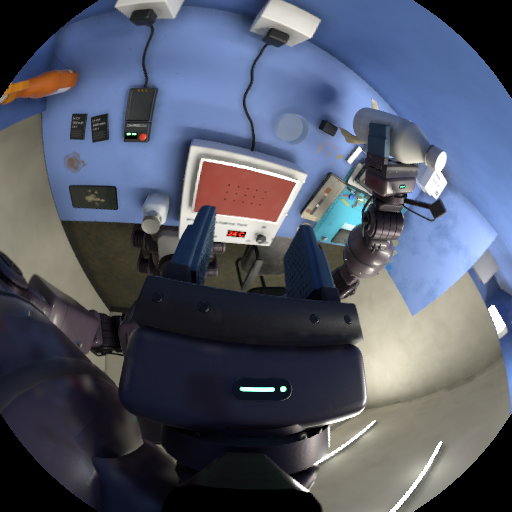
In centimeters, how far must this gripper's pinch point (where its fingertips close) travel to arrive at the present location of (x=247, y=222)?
32.2

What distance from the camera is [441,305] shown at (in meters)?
1.407

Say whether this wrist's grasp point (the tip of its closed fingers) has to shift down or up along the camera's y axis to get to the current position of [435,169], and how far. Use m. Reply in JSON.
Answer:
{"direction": "up", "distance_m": 0.097}

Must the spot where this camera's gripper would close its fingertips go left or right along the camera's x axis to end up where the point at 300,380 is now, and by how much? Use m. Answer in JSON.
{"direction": "right", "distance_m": 0.016}

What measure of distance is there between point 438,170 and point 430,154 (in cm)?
2.6

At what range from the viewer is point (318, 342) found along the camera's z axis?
6.1 cm

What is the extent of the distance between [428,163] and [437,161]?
0.016 metres

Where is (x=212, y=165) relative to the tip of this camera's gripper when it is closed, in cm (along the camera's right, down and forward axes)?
(-7.8, -15.0, 16.6)

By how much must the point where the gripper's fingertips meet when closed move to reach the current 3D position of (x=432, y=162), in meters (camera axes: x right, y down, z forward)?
(0.229, -0.105, -0.001)

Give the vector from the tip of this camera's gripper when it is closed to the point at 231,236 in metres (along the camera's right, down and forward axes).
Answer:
(-0.062, -0.036, 0.337)

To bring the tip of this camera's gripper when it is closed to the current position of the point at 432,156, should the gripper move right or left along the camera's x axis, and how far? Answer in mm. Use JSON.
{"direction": "right", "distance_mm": 227}

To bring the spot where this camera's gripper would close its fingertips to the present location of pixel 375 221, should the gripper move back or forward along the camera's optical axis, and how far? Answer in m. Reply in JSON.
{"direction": "forward", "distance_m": 0.146}

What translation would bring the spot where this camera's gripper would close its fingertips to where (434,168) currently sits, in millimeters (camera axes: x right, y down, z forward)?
(234, -99, 2)

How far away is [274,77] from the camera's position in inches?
9.42

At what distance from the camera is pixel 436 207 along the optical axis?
163 mm

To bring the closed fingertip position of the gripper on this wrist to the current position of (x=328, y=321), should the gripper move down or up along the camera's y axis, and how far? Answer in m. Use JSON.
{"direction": "down", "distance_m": 0.042}

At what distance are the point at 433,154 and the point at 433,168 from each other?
0.064 feet

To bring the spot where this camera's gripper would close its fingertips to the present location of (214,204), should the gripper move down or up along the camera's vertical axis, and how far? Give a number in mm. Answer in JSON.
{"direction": "up", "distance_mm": 93}

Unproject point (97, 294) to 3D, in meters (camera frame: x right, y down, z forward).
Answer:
(-2.026, 0.492, 1.651)

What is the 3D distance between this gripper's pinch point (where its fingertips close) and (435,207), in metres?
0.272
